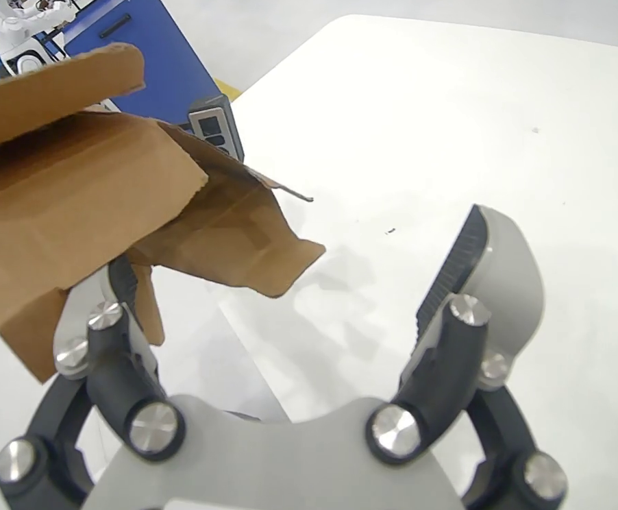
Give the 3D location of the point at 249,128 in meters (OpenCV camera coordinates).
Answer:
(-0.105, -0.238, 0.578)

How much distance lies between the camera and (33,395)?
1337 millimetres

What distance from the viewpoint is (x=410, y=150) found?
43.6 centimetres

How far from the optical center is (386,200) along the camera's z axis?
1.345 ft

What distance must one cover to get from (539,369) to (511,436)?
0.254 m

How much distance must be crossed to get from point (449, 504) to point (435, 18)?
2.237 metres

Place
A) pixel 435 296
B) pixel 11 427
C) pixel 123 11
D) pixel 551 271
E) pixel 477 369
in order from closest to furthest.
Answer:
pixel 477 369 → pixel 435 296 → pixel 551 271 → pixel 123 11 → pixel 11 427

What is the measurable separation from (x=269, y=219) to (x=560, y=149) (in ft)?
1.206

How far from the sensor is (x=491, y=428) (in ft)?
0.279

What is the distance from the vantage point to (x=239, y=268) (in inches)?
6.44

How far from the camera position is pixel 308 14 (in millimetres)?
2228

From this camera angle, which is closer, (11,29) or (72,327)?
(72,327)

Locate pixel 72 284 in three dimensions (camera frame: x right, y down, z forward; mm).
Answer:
(-70, 9, 91)

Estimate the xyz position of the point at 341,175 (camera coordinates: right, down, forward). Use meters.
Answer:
(0.048, -0.112, 0.451)

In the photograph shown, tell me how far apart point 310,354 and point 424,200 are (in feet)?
0.704

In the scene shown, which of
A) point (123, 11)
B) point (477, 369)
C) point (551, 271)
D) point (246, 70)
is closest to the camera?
point (477, 369)

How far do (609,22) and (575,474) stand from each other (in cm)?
191.7

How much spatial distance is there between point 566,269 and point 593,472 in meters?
0.156

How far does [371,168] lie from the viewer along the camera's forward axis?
0.441 meters

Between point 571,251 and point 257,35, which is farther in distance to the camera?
point 257,35

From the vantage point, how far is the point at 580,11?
1.407 m

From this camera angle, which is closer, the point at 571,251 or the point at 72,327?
the point at 72,327

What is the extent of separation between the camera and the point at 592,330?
0.290 metres
